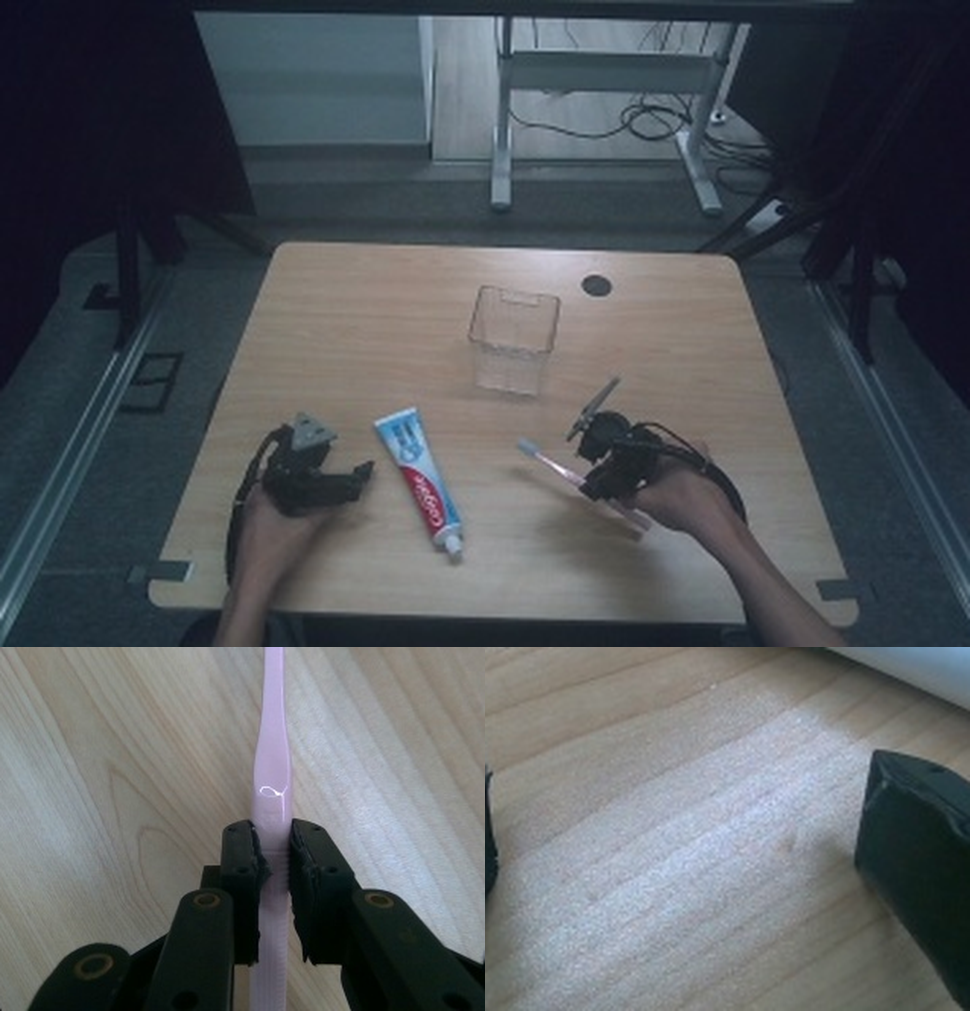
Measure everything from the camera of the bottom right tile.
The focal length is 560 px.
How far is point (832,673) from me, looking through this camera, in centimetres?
About 13.1 centimetres.

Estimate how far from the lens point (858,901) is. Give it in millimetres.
About 111 millimetres.

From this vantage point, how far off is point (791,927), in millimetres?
About 107 millimetres.

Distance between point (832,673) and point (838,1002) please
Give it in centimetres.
About 7.2 centimetres.

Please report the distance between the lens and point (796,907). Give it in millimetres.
About 108 millimetres.

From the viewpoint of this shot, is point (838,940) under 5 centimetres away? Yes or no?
No.

